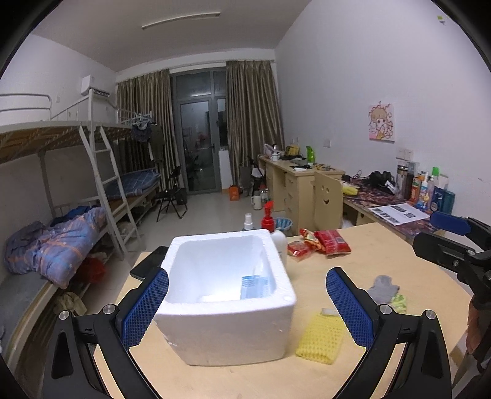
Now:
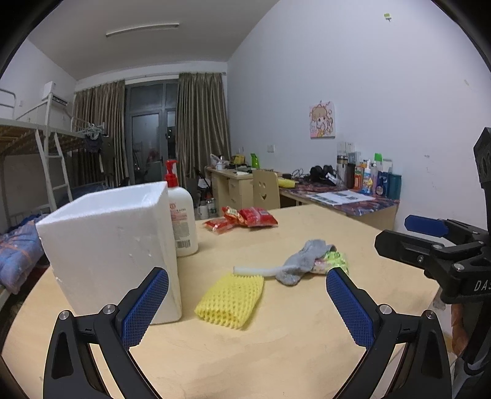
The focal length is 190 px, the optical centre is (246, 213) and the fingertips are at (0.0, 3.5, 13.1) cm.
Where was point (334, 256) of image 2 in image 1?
[399, 298]
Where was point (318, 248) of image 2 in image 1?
[387, 287]
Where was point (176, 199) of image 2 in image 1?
[274, 242]
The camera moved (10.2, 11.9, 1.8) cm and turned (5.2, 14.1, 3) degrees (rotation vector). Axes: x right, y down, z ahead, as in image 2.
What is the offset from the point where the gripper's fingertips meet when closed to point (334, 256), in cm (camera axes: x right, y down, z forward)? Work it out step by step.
In image 1: (399, 298)
Lens distortion: too large to triangulate
Depth by eye ~ 31.5 cm
Right of the camera ~ 16.2 cm
Down from the camera ~ 7.8 cm
From the fingertips = (right, down, depth) - fingertips = (16.2, 7.8, 31.5) - (0.0, 3.5, 13.1) = (16.2, 4.3, 18.4) cm
If I closed now, would that point be between the fingertips? no
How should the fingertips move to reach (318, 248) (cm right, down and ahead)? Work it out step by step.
In image 1: (387, 287)
Lens distortion: too large to triangulate
Depth by eye ~ 35.0 cm
Right of the camera ~ 14.2 cm
Down from the camera ~ 6.8 cm
From the fingertips = (right, down, depth) - fingertips = (14.2, 6.8, 35.0) - (0.0, 3.5, 13.1) = (14.2, 3.3, 21.9) cm
If I closed now, would that point be between the fingertips? no
